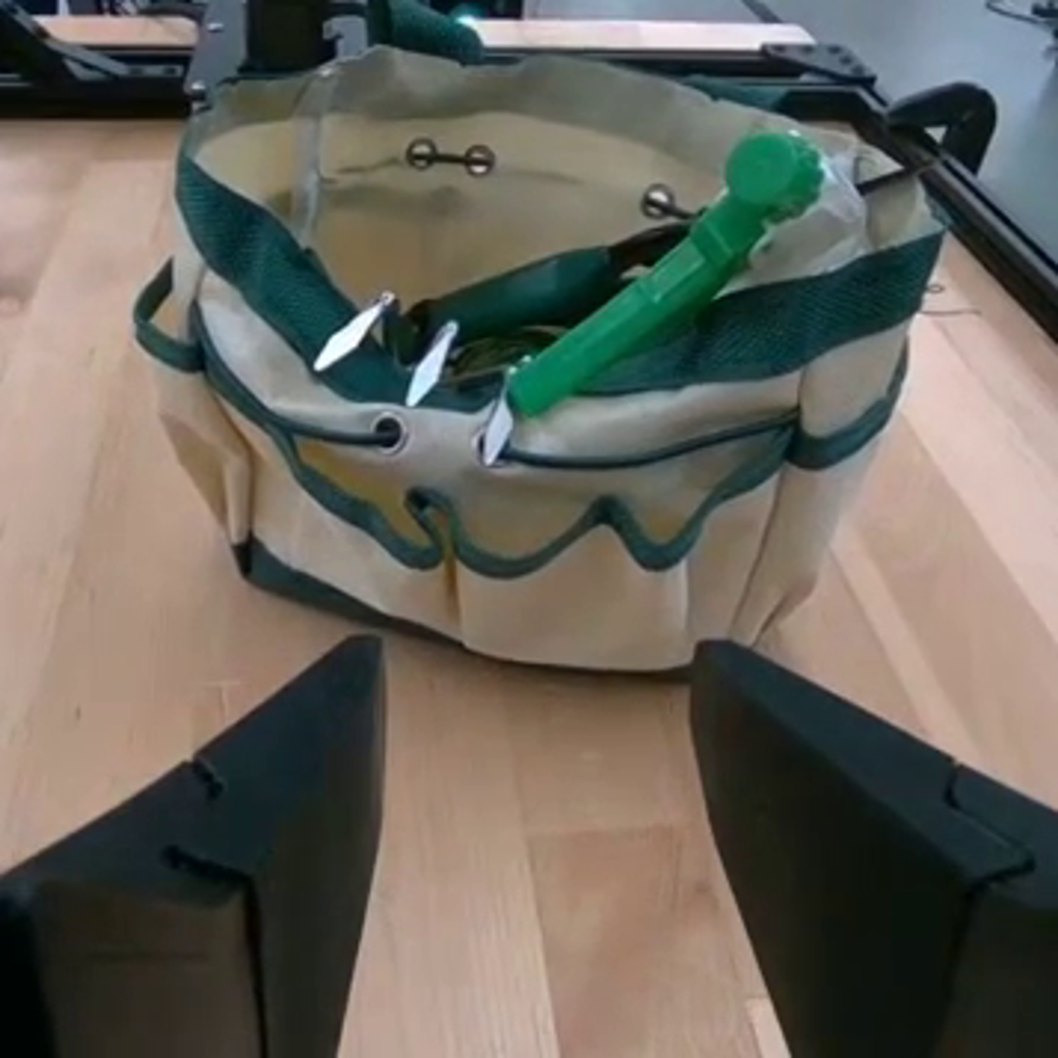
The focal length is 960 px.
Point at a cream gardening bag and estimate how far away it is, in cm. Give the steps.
Location: (626, 543)
Edge pixels: (174, 252), (870, 451)
Size in pixels = sqrt((870 - 174)^2 + (451 - 252)^2) = 724 px
Actual size ≈ 17.5 cm
Distance = focal length * actual size / size in pixels = 960 * 17.5 / 724 = 23.2 cm
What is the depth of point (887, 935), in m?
0.067
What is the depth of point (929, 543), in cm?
35.0
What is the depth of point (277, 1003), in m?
0.066
